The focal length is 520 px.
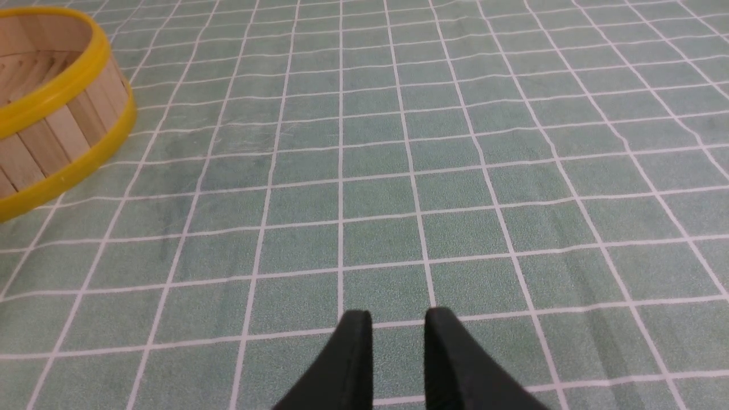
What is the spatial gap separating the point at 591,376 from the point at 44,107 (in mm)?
356

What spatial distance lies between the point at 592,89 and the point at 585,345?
0.245m

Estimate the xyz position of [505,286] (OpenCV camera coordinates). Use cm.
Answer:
(6.9, 3.8, 27.3)

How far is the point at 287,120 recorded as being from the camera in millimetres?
413

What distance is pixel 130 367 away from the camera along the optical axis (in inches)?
10.03

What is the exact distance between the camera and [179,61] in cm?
50.8

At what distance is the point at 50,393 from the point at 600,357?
0.259m

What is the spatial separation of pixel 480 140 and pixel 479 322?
0.159m

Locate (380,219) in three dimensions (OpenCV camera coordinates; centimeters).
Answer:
(0.3, 0.3, 31.9)

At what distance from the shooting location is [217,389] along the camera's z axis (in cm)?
24.2

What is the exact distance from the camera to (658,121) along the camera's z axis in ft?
1.226

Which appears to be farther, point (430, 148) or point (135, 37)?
point (135, 37)

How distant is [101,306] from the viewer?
0.285 metres

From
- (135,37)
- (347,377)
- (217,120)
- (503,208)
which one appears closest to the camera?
(347,377)

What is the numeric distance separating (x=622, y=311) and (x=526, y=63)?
266 millimetres

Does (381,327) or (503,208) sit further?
(503,208)

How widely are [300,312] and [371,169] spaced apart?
0.409 feet

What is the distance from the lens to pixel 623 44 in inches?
18.27

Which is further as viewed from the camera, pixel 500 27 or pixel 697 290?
pixel 500 27

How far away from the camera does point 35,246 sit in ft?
1.066

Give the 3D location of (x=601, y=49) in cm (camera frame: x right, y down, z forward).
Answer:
(20.0, -14.6, 46.0)

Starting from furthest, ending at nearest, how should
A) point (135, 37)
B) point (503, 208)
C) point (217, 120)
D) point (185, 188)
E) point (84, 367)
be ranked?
point (135, 37) > point (217, 120) > point (185, 188) > point (503, 208) > point (84, 367)

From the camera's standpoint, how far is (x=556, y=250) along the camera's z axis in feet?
0.950
